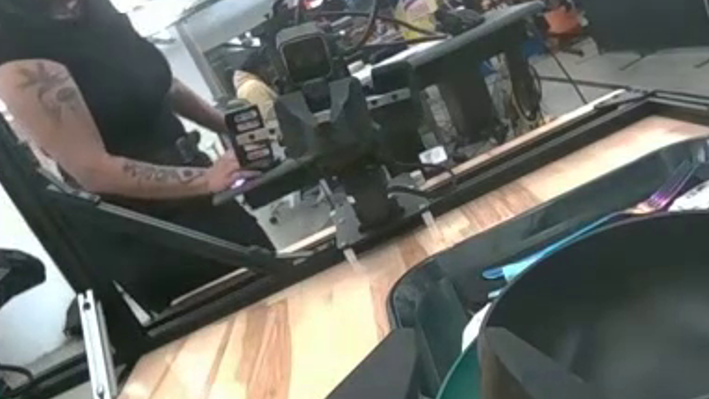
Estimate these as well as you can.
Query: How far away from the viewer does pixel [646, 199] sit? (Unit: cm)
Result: 53.1 cm.
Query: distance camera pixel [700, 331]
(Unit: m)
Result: 0.302 m.
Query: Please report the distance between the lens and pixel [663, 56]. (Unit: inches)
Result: 156.1 in.
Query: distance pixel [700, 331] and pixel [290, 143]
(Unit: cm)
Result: 39.2 cm.
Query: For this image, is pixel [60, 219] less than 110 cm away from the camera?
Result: Yep.
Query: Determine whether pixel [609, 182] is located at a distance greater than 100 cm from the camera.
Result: Nope.
